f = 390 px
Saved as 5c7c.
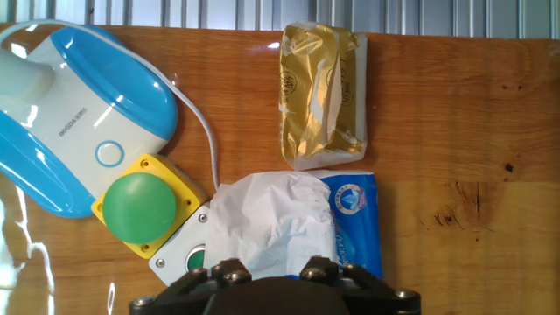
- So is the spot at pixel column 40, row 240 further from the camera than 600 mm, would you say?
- no
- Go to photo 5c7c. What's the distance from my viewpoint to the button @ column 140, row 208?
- approximately 336 mm
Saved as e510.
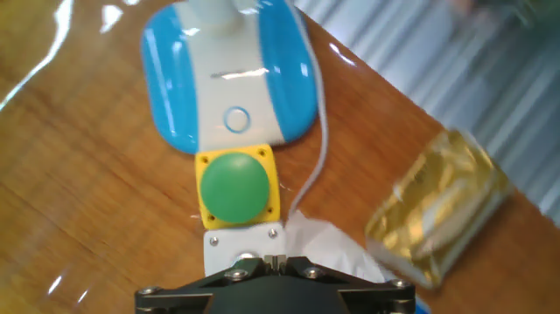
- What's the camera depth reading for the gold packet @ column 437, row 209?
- approximately 379 mm
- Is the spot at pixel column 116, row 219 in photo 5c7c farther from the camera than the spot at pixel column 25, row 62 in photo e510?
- no
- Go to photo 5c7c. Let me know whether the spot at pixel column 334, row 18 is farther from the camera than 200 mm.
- yes
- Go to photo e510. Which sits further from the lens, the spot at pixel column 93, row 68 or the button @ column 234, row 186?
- the spot at pixel column 93, row 68
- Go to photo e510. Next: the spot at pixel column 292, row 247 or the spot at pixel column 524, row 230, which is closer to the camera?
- the spot at pixel column 292, row 247
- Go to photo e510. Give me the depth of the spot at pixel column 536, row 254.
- approximately 424 mm
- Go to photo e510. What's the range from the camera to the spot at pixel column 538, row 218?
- approximately 426 mm
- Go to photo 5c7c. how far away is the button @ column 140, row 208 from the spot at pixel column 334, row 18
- approximately 286 mm
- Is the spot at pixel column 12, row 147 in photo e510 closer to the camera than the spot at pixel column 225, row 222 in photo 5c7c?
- no
